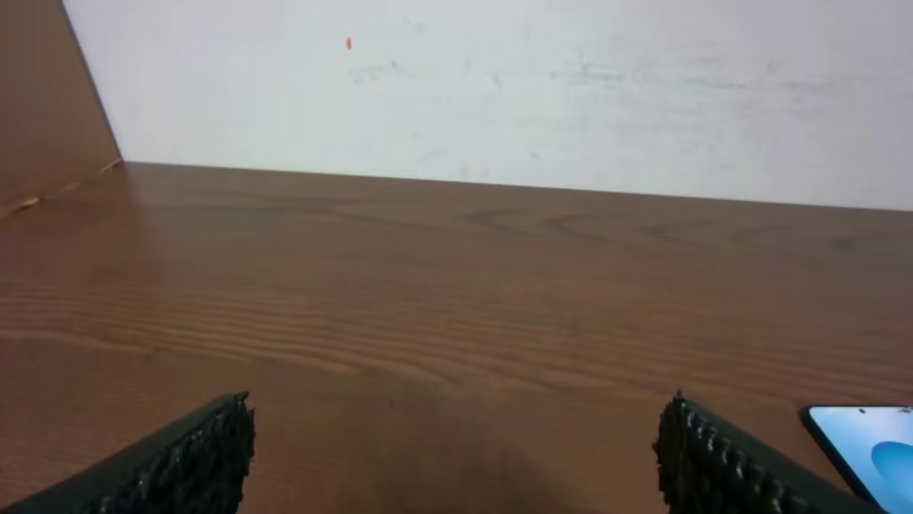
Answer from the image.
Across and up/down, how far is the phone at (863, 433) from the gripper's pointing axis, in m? 0.250 metres right, then 0.150 metres down
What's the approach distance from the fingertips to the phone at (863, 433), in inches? 5.4 inches
